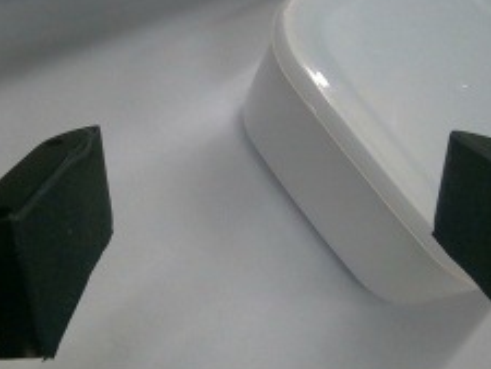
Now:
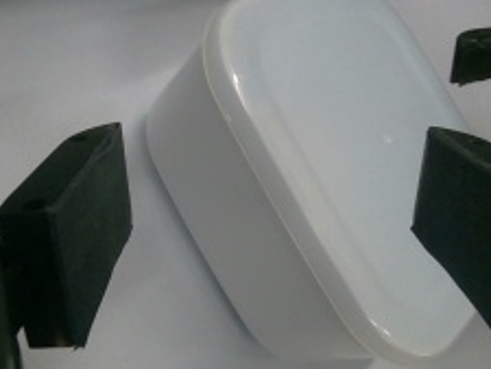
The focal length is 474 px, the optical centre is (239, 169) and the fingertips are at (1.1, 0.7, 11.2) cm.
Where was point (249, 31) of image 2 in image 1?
[312, 15]
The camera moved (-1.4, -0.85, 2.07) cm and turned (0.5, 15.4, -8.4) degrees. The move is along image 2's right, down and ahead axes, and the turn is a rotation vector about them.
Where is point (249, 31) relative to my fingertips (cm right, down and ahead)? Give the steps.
In image 1: (312, 15)
Lens distortion: small
With the camera's turn undone = (312, 15) rotated by (-0.5, -15.4, 8.4) degrees = (205, 24)
Shift in x = 205 − 249 = -44 px
Pixels from centre = 205 − 239 = -34 px
Depth = (focal length × move right − pixels from centre × move ahead) / shift = (474 × (-1.4) − (-34) × 2.07) / (-44) = (-663.6 − (-70.38)) / (-44) = -593.22 / (-44) = 13.5 cm
Right of the camera = (x − centre x) × depth / focal length = (249 − 239) × 13.5 / 474 = 0.3 cm
Down from the camera = (y − centre y) × depth / focal length = (31 − 169) × 13.5 / 474 = -3.9 cm
From the fingertips = (right, down, depth) − fingertips = (0.3, -3.9, 13.5) − (1.1, 0.7, 11.2) = (-0.8, -4.6, 2.3) cm
Between the fingers? no
